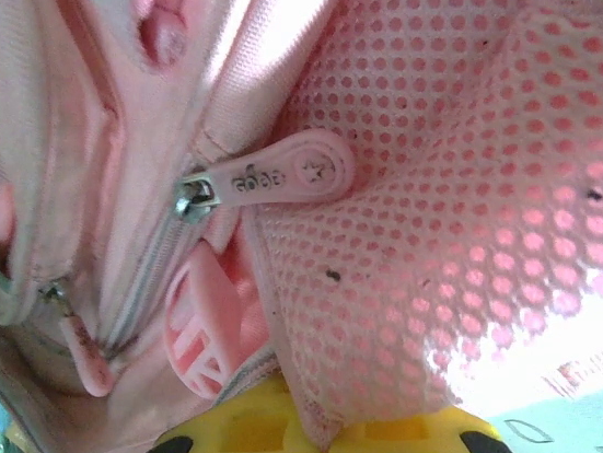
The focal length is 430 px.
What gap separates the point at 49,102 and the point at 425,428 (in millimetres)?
125

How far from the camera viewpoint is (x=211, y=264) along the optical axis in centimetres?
11.3

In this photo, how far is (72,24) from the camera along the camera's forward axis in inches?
4.44

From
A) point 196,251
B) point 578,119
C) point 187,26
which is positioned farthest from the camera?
point 196,251

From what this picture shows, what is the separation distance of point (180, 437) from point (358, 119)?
0.208 feet

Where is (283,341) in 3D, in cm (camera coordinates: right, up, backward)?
(-0.3, -2.2, -8.2)

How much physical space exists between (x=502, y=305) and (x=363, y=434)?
0.029 metres

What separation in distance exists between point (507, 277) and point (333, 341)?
0.030 m

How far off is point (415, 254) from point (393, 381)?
0.021 meters

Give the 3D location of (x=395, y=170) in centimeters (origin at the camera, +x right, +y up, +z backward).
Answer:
(1.8, 1.1, -8.2)

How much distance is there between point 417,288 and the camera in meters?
0.070

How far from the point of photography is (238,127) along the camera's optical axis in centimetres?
8.8

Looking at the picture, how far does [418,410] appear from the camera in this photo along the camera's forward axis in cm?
6.9

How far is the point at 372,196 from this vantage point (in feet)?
0.260

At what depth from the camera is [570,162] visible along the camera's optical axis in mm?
60

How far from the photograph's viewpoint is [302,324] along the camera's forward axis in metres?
0.079

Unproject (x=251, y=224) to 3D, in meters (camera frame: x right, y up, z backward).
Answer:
(-0.011, 0.000, -0.095)

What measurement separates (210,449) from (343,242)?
3.9 cm

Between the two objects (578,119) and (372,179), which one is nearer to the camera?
(578,119)

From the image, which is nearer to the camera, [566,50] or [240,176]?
[566,50]

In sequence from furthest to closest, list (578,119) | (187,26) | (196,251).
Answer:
(196,251) > (187,26) > (578,119)

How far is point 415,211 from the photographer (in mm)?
73
